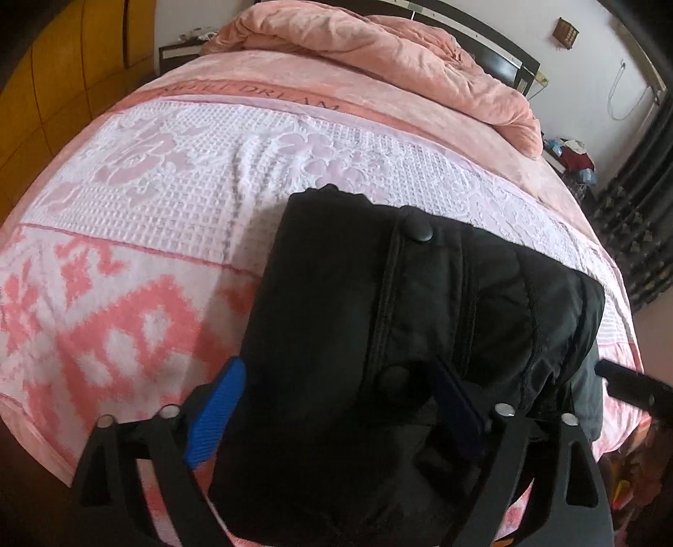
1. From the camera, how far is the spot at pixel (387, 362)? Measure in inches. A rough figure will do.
5 in
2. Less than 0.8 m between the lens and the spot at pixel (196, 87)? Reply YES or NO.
YES
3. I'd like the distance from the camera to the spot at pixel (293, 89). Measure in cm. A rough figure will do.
41 cm
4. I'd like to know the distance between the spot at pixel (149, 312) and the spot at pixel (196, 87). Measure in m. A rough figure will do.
0.51 m
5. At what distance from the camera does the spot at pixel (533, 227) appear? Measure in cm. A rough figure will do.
37 cm
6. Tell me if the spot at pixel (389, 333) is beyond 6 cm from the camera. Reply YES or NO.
YES
